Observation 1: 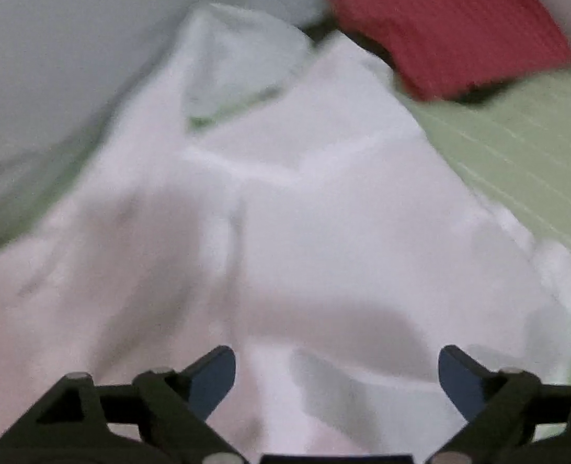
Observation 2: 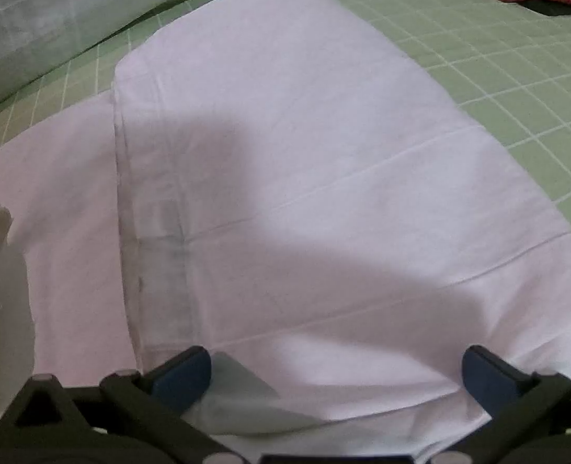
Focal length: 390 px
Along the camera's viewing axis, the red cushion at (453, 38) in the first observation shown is 35.4 cm out.
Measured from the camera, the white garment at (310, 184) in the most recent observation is 15.1 cm away.
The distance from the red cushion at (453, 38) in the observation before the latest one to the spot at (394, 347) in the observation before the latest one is 33.2 cm.
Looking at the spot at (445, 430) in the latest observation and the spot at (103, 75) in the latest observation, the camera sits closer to the spot at (445, 430) in the latest observation.
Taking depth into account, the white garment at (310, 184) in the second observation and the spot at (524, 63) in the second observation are 23.8 cm apart.
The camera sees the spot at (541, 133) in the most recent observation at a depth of 20.1 cm.
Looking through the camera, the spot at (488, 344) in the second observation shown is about 10.7 cm away.
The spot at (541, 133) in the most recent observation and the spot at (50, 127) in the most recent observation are 35.7 cm apart.
